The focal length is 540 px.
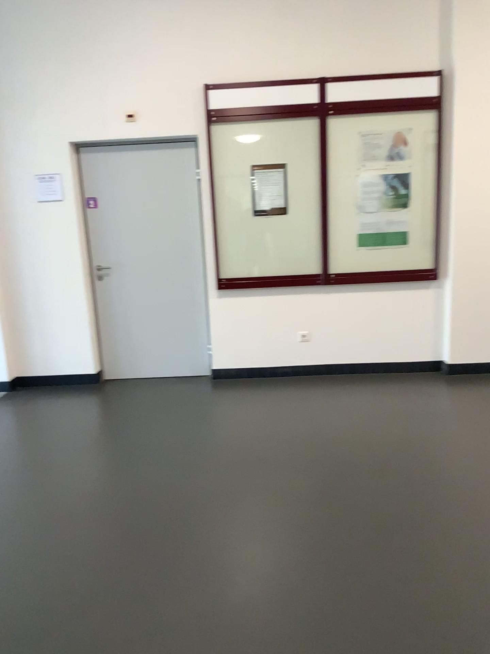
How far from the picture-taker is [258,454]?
322 centimetres

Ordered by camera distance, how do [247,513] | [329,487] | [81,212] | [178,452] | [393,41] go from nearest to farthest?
1. [247,513]
2. [329,487]
3. [178,452]
4. [393,41]
5. [81,212]

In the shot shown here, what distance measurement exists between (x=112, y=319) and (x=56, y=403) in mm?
895

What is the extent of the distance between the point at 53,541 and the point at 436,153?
3.80 meters

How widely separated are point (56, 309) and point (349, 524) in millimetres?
3207

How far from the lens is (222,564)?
7.31 feet

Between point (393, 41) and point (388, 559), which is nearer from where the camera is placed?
point (388, 559)

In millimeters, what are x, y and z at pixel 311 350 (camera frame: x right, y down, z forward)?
(564, 215, 4688)

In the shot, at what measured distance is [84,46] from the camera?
13.9 ft

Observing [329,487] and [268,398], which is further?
[268,398]

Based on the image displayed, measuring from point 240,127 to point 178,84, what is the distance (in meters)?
0.58

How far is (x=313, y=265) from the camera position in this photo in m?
4.52

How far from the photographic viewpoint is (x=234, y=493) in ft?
9.15

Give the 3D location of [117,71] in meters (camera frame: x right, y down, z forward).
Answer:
(-1.01, -1.98, 4.25)

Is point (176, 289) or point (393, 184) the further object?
point (176, 289)

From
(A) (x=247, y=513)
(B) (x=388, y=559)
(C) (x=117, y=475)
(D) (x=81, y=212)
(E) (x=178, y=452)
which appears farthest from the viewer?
(D) (x=81, y=212)

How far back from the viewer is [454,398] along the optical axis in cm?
399

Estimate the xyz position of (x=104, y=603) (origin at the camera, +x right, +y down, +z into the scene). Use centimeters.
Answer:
(-53, 104, 204)

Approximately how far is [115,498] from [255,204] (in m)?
2.58

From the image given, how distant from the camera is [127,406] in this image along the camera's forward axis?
417 cm

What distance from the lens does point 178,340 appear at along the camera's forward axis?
480 cm

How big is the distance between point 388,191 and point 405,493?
254cm

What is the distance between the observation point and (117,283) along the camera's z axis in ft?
15.5
